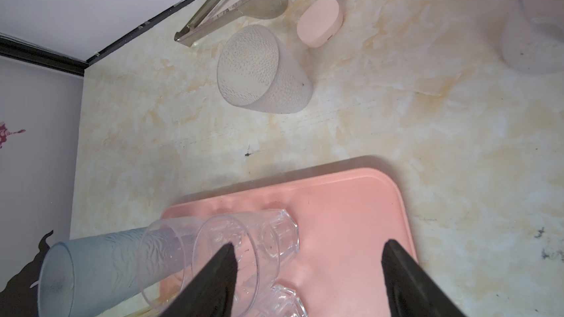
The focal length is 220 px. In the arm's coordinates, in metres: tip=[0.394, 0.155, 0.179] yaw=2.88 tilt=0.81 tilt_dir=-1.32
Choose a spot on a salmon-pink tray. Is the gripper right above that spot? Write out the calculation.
Salmon-pink tray: at (345, 208)
Spot straight below the gripper: (376, 207)
Gap right in the image ≈ -0.033 m
Gap up in the image ≈ -0.003 m
Image right, in the arm's axes = (cos(yaw), sin(yaw)) = (cos(2.88), sin(2.88)) = (-0.966, 0.259)
Image up, in the arm's axes = (-sin(yaw), cos(yaw)) = (-0.259, -0.966)
Move = gap right · image right + gap up · image up = -0.033 · (-0.966, 0.259) + (-0.003) · (-0.259, -0.966) = (0.033, -0.006) m
New position = tip + move = (0.394, 0.155) + (0.033, -0.006) = (0.427, 0.149) m
Length of the move = √(0.033² + (-0.006)²) = 0.034 m
Lined up (within 0.02 m)? 0.034 ≥ 0.02, so no
